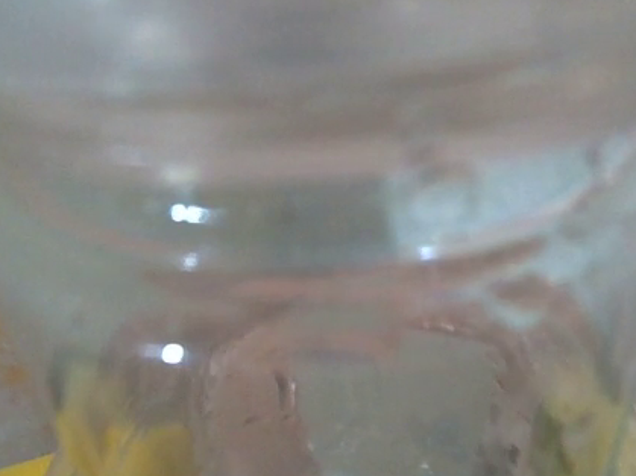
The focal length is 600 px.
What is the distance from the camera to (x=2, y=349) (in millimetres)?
323

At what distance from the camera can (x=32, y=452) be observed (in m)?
0.36

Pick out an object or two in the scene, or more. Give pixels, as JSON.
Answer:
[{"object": "clear plastic bottle", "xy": [348, 231]}]

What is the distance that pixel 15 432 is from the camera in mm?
345

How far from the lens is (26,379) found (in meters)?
0.34

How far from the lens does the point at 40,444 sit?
0.36 m
